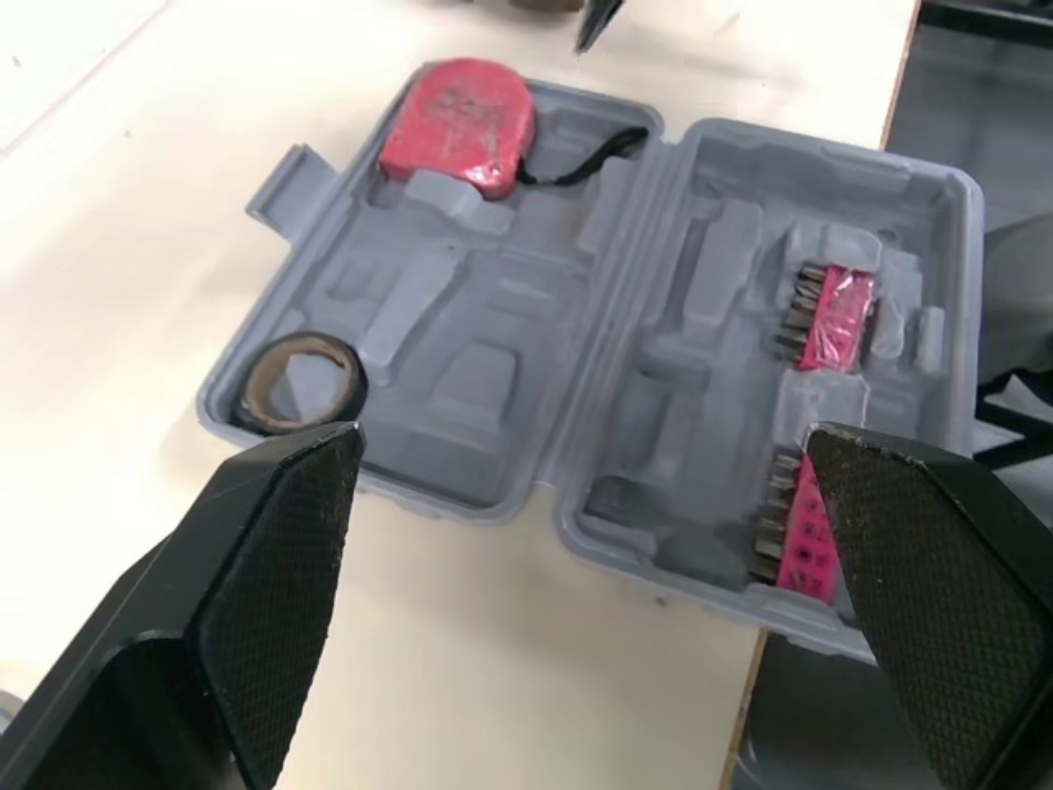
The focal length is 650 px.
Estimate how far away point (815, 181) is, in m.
0.27
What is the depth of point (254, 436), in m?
0.21
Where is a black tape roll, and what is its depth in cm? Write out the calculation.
Position in the image: (257, 415)
Opposite edges: (239, 394), (363, 368)
Span in the image = sqrt((363 - 239)^2 + (394 - 368)^2) = 127 px
Real span: about 4.5 cm
Depth = focal length * real span / span in the image = 650 * 4.5 / 127 = 23.0 cm
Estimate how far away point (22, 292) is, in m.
0.28
